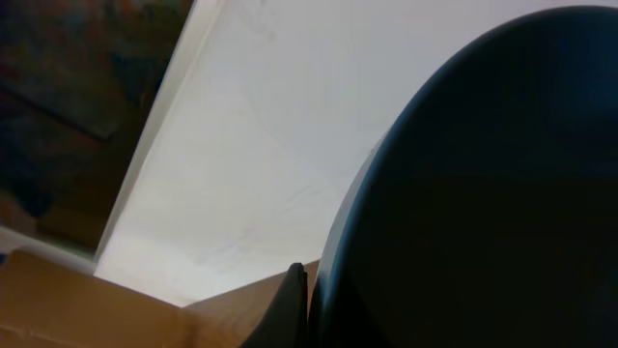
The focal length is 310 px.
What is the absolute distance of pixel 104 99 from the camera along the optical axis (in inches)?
57.91

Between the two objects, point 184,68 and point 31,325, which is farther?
point 31,325

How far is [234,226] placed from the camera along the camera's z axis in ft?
1.910

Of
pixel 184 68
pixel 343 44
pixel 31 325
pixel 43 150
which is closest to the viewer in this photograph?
pixel 343 44

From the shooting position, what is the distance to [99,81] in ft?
4.884

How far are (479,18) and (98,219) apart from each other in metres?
1.444

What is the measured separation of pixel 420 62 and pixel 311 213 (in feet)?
0.935

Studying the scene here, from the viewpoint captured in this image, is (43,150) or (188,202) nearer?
(188,202)

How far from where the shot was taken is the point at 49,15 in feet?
4.848

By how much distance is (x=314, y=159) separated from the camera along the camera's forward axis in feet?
1.266

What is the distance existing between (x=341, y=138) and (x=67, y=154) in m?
1.416

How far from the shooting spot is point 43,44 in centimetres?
141.6

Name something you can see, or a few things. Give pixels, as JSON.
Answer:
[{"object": "large blue bowl", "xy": [483, 193]}]

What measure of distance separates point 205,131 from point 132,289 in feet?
3.681

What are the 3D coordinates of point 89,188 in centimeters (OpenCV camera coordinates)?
(-90.2, 6.8, 129.2)

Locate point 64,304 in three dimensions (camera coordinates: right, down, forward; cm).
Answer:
(-85.0, 46.2, 109.0)

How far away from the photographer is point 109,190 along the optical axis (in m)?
1.330

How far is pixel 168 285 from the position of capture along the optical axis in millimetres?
1045
